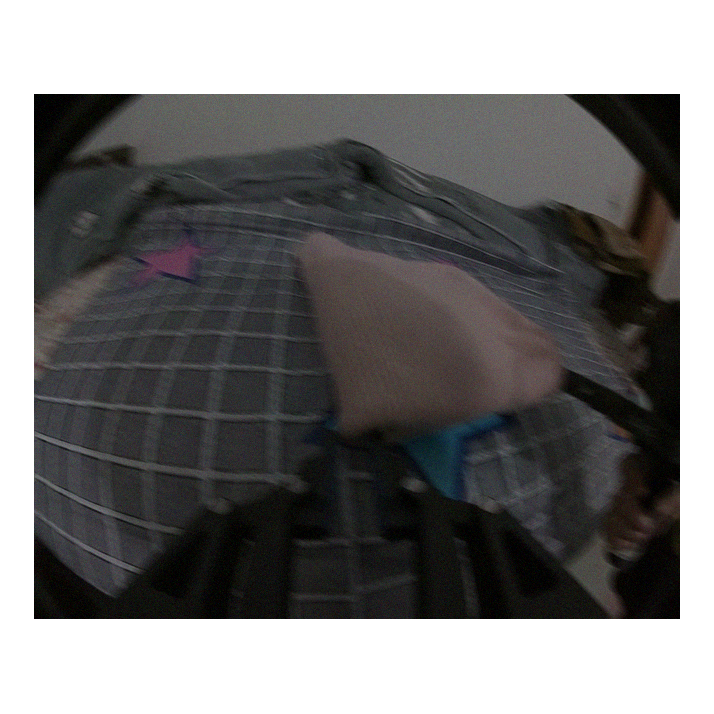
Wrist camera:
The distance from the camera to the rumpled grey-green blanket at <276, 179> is 342 mm.
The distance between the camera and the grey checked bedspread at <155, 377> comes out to 142 mm.
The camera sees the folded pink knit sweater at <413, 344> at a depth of 136 mm.
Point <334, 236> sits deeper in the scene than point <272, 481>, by 273 mm.
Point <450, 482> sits 143 mm from the camera.
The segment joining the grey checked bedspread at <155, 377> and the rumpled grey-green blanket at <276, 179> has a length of 418 mm.
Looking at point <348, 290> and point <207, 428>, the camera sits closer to point <207, 428>.
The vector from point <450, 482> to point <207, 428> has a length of 159 mm.
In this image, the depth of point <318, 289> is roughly 185 mm.
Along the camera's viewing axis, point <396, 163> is 465 mm out.
